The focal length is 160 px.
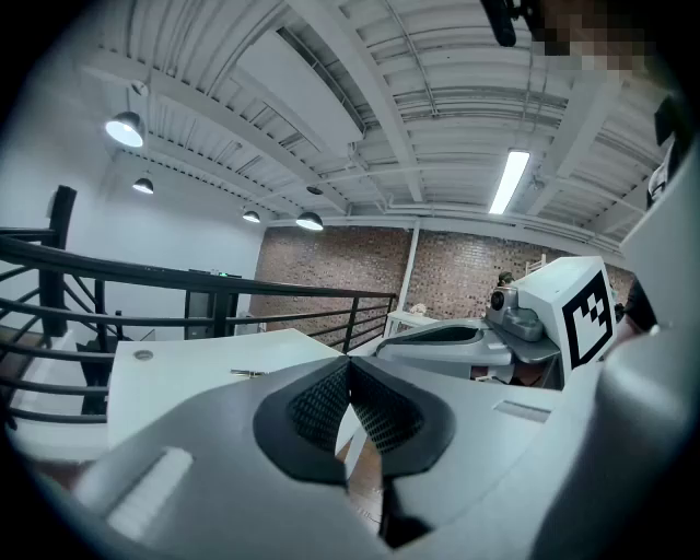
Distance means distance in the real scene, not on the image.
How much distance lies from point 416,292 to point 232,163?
456.1cm

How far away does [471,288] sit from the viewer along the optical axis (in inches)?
97.81

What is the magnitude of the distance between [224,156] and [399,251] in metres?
4.04

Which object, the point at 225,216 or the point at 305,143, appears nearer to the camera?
the point at 305,143

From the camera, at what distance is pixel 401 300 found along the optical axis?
297.3cm

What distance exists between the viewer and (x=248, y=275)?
553.7 cm

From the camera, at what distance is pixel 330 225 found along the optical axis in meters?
4.25

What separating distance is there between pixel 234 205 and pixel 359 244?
424.9 cm

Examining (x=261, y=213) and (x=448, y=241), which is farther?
(x=261, y=213)

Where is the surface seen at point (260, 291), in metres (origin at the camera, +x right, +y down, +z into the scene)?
(-0.496, 0.087, 0.861)

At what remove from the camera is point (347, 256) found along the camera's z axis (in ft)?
12.72

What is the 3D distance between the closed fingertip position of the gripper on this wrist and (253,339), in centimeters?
69.2

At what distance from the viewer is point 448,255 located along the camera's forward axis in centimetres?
274.9

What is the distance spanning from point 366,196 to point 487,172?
2.36 meters

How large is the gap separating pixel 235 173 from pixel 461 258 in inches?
199.05

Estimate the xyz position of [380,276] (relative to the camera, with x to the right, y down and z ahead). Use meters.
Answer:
(0.642, 0.002, 3.405)

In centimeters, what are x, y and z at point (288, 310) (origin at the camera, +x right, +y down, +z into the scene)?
(-184.7, 103.1, 477.0)

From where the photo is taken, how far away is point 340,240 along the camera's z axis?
4.04m

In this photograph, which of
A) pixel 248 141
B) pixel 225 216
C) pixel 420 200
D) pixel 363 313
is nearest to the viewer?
pixel 248 141

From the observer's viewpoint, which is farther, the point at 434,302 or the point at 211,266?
the point at 211,266

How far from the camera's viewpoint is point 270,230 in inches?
226.75

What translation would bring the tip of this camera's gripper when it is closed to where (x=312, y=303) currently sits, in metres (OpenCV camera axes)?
(-0.996, 0.681, 4.202)

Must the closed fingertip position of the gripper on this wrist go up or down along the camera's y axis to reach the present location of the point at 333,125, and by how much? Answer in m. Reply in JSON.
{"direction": "up", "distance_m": 1.606}

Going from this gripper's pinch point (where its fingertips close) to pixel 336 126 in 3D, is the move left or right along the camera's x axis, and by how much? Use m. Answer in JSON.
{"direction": "left", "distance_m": 0.141}

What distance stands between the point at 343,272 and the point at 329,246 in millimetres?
844

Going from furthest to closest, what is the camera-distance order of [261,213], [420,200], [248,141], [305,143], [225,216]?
[261,213]
[225,216]
[420,200]
[305,143]
[248,141]

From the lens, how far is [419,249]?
3.04m
